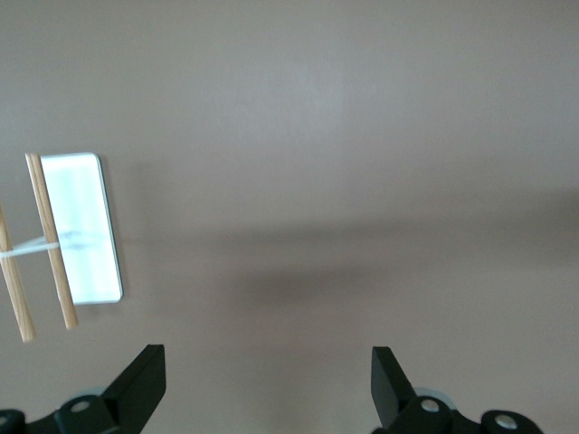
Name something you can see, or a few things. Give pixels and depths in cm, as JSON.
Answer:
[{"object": "rack", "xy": [82, 227], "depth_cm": 55.5}]

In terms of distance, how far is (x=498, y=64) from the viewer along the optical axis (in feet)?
1.604

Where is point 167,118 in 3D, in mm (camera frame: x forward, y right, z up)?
(521, -186, 152)

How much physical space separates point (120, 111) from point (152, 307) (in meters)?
0.318

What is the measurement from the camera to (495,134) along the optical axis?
0.509 meters

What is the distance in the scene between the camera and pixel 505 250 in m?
0.546

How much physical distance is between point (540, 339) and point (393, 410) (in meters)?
0.610

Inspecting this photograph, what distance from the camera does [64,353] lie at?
0.613 meters

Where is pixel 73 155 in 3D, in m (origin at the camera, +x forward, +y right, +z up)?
(0.533, -0.335, 0.100)

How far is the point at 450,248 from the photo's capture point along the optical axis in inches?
21.61

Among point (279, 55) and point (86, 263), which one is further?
point (86, 263)

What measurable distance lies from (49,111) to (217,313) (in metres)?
0.406

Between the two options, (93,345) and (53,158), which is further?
(93,345)

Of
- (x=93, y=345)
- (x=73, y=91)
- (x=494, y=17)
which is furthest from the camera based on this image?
(x=93, y=345)

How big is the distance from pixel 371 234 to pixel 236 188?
0.726 ft

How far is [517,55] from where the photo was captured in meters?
0.486

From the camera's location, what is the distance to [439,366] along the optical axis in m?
0.593

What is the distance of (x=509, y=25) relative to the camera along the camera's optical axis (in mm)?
478
